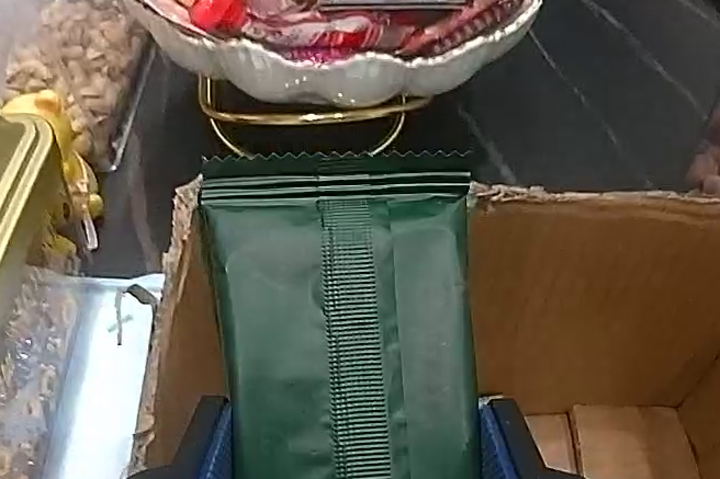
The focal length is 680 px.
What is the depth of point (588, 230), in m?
0.215
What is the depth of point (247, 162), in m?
0.131
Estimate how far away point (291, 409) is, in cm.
11.5
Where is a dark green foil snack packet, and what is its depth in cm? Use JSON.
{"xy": [337, 263], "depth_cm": 12.4}
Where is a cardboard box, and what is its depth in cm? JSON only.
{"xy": [660, 338], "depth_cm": 26.3}
